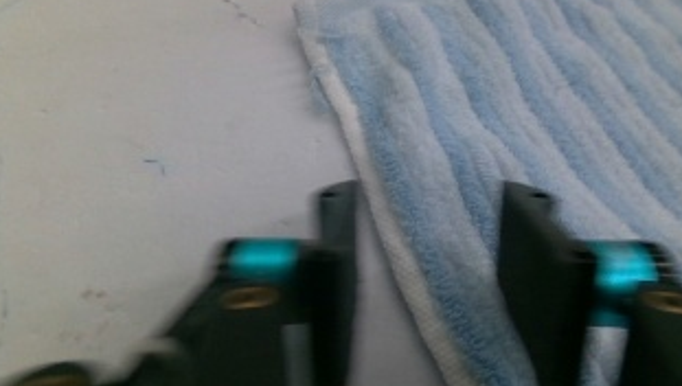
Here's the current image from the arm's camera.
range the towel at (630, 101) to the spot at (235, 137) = 13cm
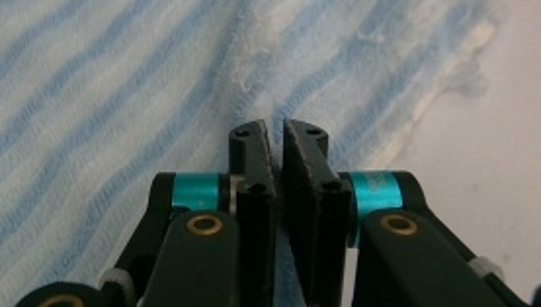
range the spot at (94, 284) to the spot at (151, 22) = 8cm
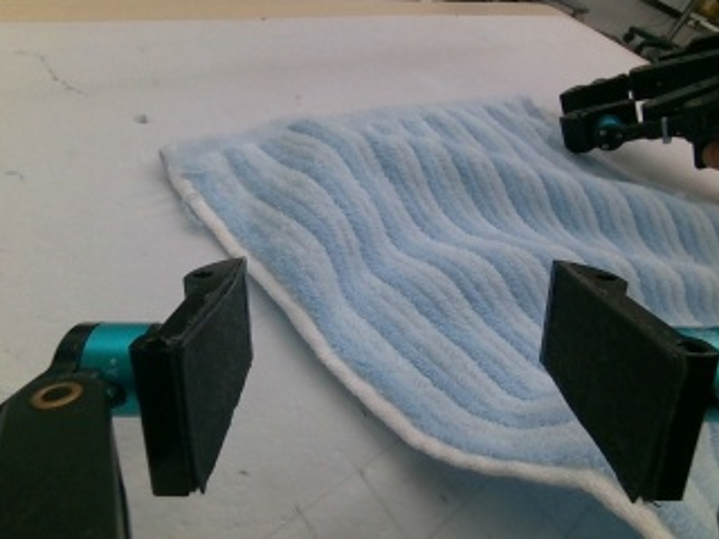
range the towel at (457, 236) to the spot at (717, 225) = 15cm
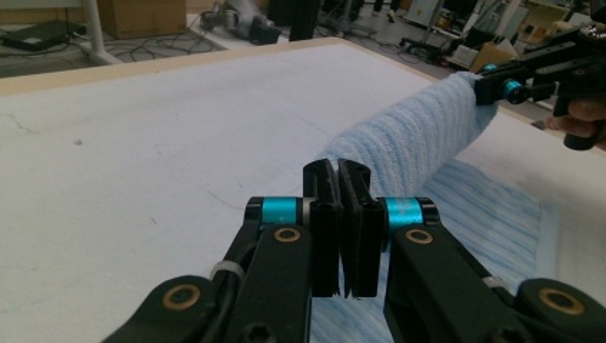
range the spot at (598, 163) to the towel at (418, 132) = 40cm
